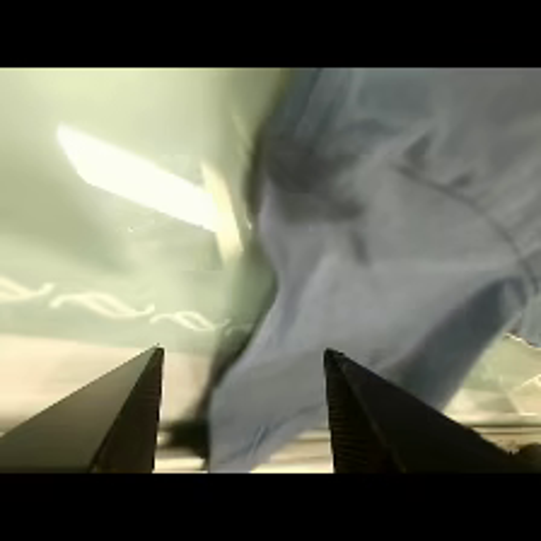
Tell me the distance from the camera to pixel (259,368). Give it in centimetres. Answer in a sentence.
Relative to the camera, pixel (259,368) sits at a depth of 26.4 cm.

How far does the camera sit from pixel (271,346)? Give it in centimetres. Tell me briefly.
The camera sees pixel (271,346) at a depth of 25.0 cm.

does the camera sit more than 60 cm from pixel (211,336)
No.

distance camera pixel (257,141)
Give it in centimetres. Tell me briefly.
The scene depth at pixel (257,141) is 15.4 cm.

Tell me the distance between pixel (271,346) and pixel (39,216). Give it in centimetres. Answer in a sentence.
The actual distance between pixel (271,346) and pixel (39,216) is close to 12.9 cm.

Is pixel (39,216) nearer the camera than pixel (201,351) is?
Yes.

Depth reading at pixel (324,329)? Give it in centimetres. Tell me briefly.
Measured from the camera, pixel (324,329) is 25.7 cm away.

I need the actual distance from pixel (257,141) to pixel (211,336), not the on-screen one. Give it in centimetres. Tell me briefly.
distance from pixel (257,141) to pixel (211,336) is roughly 9.5 cm

